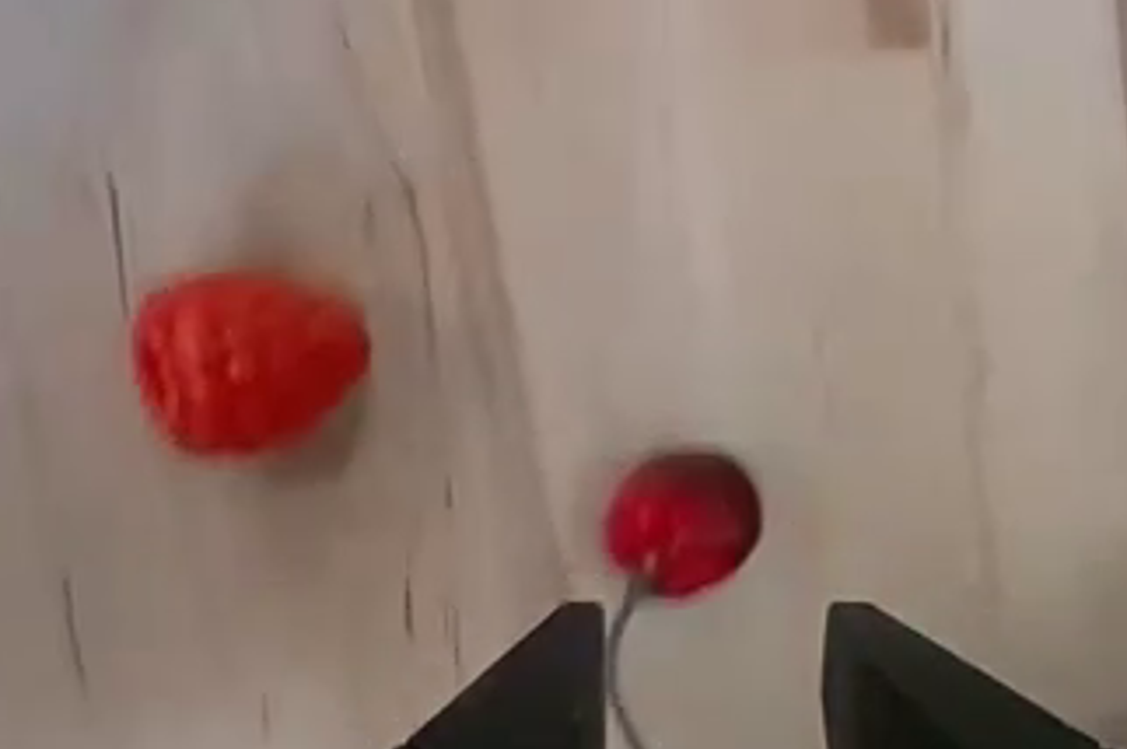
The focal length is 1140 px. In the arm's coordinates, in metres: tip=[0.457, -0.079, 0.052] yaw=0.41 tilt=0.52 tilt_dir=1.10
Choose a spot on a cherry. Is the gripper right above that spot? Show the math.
Cherry: at (680, 519)
Going straight down, the gripper lands at: (530, 583)
Error right in the image ≈ 0.017 m
Error up in the image ≈ 0.010 m
Image right, in the arm's axes = (cos(yaw), sin(yaw)) = (cos(0.41), sin(0.41)) = (0.917, 0.399)
Image up, in the arm's axes = (-sin(yaw), cos(yaw)) = (-0.399, 0.917)
Move = error right × image right + error up × image up = 0.017 × (0.917, 0.399) + 0.010 × (-0.399, 0.917) = (0.012, 0.016) m
New position = tip + move = (0.457, -0.079) + (0.012, 0.016) = (0.469, -0.063) m
Distance to move = √(0.012² + 0.016²) = 0.02000 m
Lined up (within 0.02 m)? 0.02000 ≥ 0.02, so no
